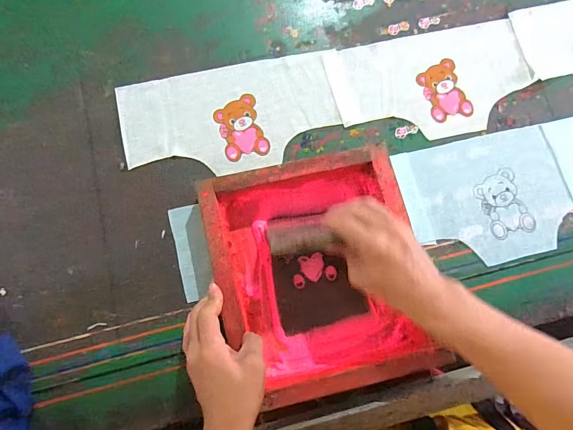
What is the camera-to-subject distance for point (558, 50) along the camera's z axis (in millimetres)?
560

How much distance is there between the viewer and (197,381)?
14.69 inches

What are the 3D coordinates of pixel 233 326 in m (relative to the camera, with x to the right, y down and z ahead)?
(-0.062, 0.125, 0.421)

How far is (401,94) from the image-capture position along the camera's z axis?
1.728 feet

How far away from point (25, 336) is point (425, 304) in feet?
1.472

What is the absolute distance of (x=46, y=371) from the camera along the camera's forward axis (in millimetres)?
420

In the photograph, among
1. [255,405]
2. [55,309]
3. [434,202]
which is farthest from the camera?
[434,202]

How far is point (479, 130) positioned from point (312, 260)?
0.962 ft

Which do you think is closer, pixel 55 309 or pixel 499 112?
pixel 55 309

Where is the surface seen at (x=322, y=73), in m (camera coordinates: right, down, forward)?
(0.048, -0.197, 0.514)

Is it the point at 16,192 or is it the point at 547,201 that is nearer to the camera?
the point at 16,192

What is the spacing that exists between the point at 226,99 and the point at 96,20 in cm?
21.6

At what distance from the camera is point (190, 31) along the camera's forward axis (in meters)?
0.509

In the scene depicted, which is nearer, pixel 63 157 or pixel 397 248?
pixel 397 248

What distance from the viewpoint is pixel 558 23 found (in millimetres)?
558

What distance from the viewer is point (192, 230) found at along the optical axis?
1.562ft

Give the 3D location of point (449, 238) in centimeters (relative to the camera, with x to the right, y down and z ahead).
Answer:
(21.0, 2.9, 50.4)

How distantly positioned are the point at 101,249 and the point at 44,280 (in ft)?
0.253

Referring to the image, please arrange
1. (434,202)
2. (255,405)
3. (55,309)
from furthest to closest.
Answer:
(434,202)
(55,309)
(255,405)

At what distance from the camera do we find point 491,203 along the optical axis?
516mm

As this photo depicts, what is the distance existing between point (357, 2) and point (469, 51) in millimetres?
174

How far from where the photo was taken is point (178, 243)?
46.5cm

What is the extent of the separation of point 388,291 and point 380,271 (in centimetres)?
2.2
